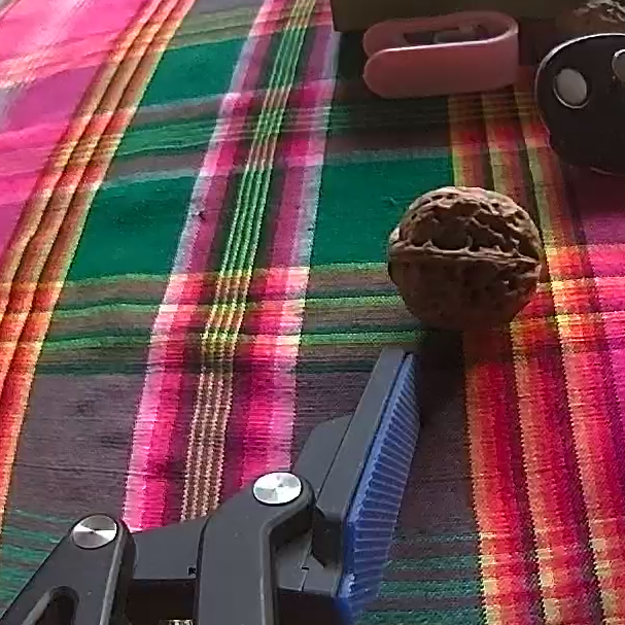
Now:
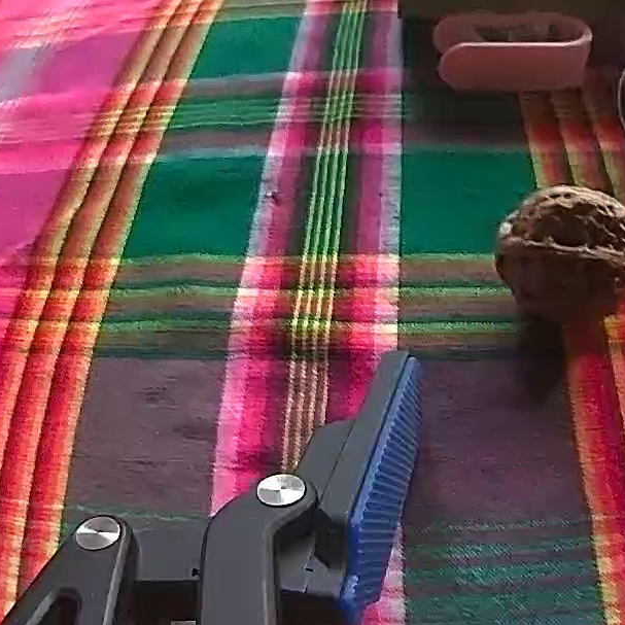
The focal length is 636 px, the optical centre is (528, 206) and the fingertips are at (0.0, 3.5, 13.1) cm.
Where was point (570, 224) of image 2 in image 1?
[450, 226]
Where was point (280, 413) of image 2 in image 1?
[187, 424]
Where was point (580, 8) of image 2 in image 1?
[517, 5]
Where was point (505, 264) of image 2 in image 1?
[393, 271]
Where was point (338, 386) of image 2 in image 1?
[240, 397]
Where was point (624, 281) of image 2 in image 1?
[516, 284]
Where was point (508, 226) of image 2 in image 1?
[398, 232]
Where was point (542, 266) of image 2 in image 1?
[420, 271]
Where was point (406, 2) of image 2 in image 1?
[338, 14]
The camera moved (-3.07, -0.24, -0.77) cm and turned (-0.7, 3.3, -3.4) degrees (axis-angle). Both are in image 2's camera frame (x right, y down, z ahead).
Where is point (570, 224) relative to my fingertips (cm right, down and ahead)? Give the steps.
In image 1: (450, 226)
Lens distortion: small
Corrected for the turn = (450, 226) rotated by (0.7, -3.3, 3.4) degrees = (412, 213)
Parallax in x = 412 - 570 = -158 px
Pixels from centre = 412 - 528 = -116 px
Depth = (focal length × move right - pixels from centre × move ahead) / parallax = (636 × (-3.07) - (-116) × (-0.77)) / (-158) = (-1952.52 - 89.32) / (-158) = -2041.84 / (-158) = 12.9 cm
Right of the camera = (x - centre x) × depth / focal length = (570 - 528) × 12.9 / 636 = 0.9 cm
Down from the camera = (y - centre y) × depth / focal length = (224 - 206) × 12.9 / 636 = 0.4 cm
From the fingertips = (right, down, depth) - fingertips = (0.9, 0.4, 12.9) - (0.0, 3.5, 13.1) = (0.9, -3.1, -0.2) cm
Between the fingers? no
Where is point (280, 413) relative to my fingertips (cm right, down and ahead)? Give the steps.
In image 1: (187, 424)
Lens distortion: too large to triangulate
Depth ≈ 12.1 cm
Right of the camera ≈ -5.2 cm
Down from the camera ≈ 4.3 cm
From the fingertips = (right, down, depth) - fingertips = (-5.2, 4.3, 12.1) - (0.0, 3.5, 13.1) = (-5.2, 0.8, -1.0) cm
Between the fingers? no
